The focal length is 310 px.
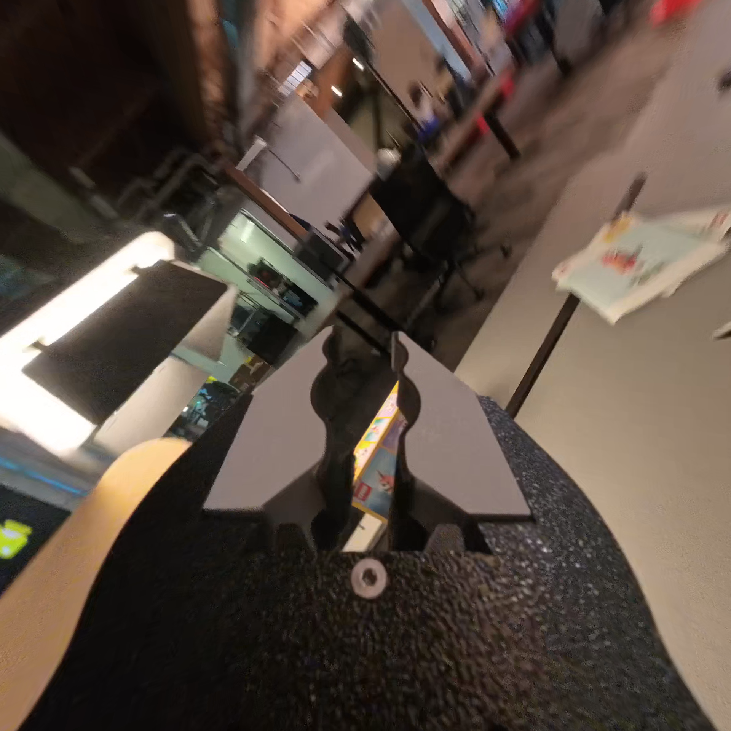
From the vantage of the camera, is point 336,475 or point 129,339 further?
point 336,475

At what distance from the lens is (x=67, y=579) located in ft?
0.83

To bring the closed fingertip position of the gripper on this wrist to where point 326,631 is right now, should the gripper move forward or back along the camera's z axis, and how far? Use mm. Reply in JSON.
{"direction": "back", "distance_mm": 108}

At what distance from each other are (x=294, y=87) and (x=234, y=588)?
22.041ft

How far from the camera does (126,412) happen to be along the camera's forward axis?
464 millimetres

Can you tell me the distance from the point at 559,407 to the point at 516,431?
0.38m

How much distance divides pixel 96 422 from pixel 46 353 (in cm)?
6.9

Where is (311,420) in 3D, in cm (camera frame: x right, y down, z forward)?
(-1.5, 1.5, 8.6)

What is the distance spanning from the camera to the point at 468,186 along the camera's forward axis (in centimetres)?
394.5

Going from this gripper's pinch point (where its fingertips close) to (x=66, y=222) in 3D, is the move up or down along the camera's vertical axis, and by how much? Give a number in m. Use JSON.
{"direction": "up", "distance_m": 1.293}

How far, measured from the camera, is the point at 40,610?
0.24 meters

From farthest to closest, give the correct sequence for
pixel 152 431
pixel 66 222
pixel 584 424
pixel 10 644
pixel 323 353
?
pixel 66 222
pixel 152 431
pixel 584 424
pixel 10 644
pixel 323 353

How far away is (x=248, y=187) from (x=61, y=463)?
4.48 meters

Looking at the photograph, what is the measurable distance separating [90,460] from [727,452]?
0.65 m

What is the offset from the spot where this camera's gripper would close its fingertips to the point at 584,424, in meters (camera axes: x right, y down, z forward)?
(0.257, 0.084, 0.208)

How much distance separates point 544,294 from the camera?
0.54 m

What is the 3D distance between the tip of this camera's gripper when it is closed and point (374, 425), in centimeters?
30.1

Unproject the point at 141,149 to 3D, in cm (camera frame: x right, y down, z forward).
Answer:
(-265.3, -255.8, 363.8)

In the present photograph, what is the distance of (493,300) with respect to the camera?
2048 millimetres

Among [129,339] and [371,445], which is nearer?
[129,339]

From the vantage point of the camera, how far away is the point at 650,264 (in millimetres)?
411

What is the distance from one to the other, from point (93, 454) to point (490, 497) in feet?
1.69

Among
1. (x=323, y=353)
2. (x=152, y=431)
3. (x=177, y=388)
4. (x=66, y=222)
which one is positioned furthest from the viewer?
(x=66, y=222)

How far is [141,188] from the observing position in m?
3.86

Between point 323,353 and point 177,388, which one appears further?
point 177,388

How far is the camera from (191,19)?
2.55 m

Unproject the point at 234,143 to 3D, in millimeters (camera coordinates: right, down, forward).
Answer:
(-1731, -2933, 4049)
